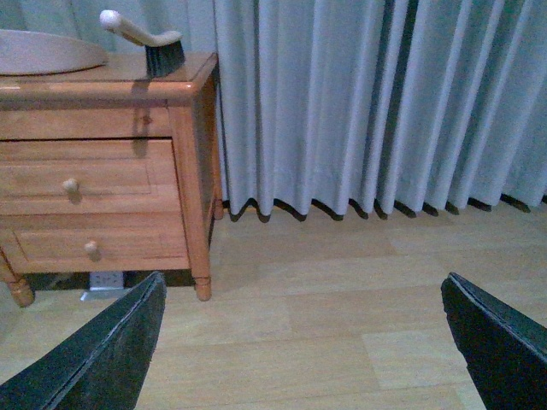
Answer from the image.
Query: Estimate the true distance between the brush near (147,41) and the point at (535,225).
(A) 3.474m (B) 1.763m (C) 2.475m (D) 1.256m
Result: D
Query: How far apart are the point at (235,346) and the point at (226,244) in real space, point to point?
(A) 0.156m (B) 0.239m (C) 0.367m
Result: C
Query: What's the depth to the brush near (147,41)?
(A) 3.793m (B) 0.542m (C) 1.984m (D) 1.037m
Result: B
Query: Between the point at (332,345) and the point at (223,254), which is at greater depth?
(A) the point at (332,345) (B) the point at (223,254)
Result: B
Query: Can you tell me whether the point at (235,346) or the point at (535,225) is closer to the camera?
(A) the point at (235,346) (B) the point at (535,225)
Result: A
